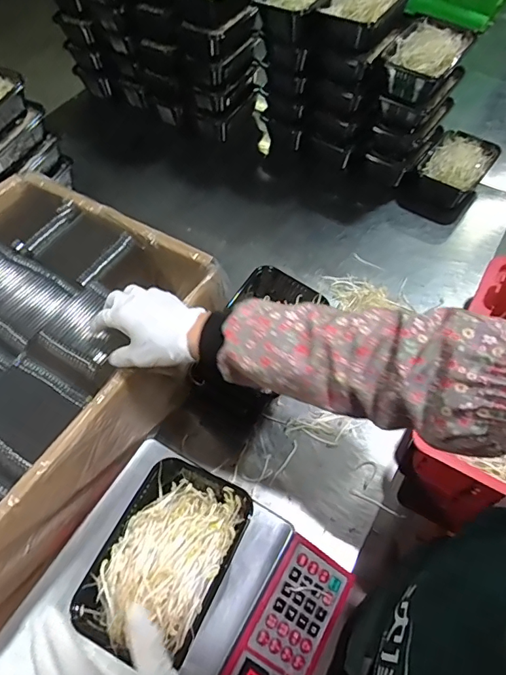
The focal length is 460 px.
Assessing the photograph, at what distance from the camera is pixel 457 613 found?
12.27 inches

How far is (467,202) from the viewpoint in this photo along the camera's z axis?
0.90 metres

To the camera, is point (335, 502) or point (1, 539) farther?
point (335, 502)

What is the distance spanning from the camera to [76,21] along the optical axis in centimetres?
105.6

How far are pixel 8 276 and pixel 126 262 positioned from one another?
166mm

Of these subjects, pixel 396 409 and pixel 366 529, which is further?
pixel 366 529

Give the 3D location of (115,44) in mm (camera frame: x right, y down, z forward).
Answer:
(-313, -669, 1049)

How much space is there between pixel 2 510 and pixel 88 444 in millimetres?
102

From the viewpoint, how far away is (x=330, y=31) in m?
0.78

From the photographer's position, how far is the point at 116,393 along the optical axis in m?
0.53

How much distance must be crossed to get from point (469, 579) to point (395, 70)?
2.559 ft

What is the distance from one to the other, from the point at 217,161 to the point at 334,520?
872 millimetres

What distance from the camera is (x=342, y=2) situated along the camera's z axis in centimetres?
77.1

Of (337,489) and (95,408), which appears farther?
(337,489)

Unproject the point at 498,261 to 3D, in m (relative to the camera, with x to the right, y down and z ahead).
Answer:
(0.421, -0.131, 0.775)

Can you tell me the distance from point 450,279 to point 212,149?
2.092 feet

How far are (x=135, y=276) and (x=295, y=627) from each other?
0.54 metres

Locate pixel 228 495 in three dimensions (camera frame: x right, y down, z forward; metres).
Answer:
(-0.026, 0.173, 0.500)

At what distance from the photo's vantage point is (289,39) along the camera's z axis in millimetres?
829

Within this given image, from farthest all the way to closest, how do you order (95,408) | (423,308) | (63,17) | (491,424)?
(63,17) → (423,308) → (95,408) → (491,424)

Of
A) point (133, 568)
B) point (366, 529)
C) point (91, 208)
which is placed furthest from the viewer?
point (91, 208)

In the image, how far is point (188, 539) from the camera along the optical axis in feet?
1.49

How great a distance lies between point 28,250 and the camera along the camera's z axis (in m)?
0.68
